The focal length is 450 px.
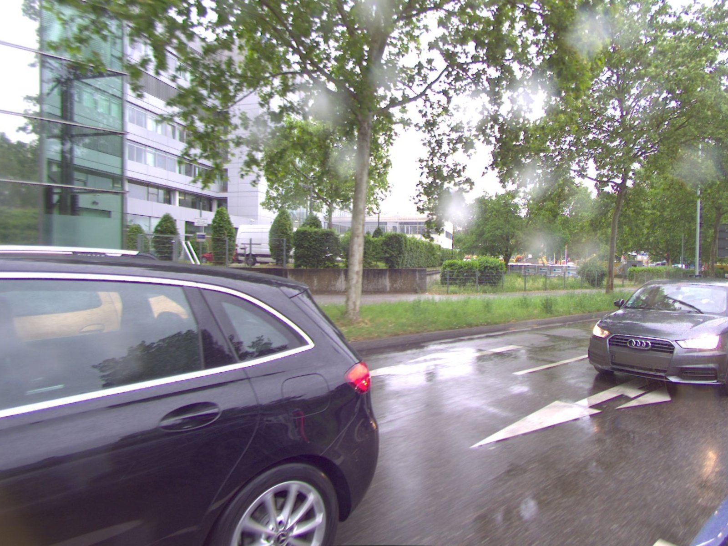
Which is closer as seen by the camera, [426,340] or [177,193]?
[426,340]

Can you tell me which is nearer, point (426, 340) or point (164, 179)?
point (426, 340)

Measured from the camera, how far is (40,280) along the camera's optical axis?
1.60m

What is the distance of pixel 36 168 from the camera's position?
14.5 m

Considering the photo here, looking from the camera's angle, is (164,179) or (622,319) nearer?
(622,319)

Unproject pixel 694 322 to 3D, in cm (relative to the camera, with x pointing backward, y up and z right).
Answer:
(-542, -59, 409)

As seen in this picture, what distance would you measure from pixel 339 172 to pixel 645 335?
36.3 ft

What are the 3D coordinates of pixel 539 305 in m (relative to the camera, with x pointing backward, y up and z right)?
(-15.49, -1.08, 6.15)

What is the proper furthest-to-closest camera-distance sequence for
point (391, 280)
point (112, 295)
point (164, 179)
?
point (164, 179), point (391, 280), point (112, 295)

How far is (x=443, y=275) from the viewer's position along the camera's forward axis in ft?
92.0

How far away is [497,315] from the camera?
473 inches

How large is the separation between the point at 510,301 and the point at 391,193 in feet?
76.3

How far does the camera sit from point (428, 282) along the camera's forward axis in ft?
80.9

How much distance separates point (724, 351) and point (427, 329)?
18.4 ft

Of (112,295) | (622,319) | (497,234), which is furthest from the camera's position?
(497,234)

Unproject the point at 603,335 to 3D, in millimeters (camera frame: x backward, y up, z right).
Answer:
(-6020, -818, 3272)

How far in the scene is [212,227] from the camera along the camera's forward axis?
22.0 metres

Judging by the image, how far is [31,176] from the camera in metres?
14.4

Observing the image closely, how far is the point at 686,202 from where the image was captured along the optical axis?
31.5 m

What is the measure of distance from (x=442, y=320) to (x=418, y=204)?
4493 mm

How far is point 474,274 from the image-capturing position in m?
27.4

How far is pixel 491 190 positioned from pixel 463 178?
96.3 feet

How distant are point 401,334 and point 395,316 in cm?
260
